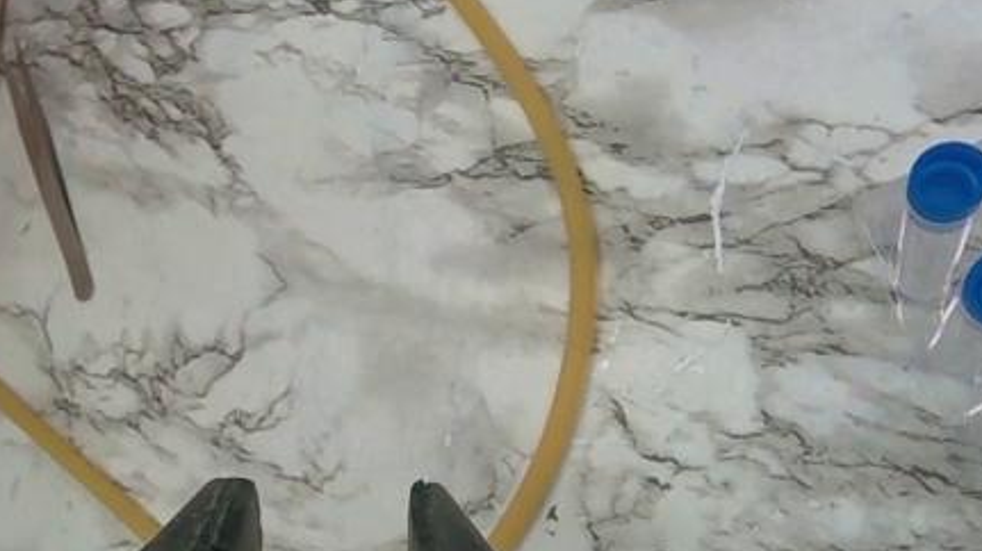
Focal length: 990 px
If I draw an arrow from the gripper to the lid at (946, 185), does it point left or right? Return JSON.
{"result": "right"}

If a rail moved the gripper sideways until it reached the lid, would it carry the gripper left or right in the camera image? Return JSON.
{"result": "right"}

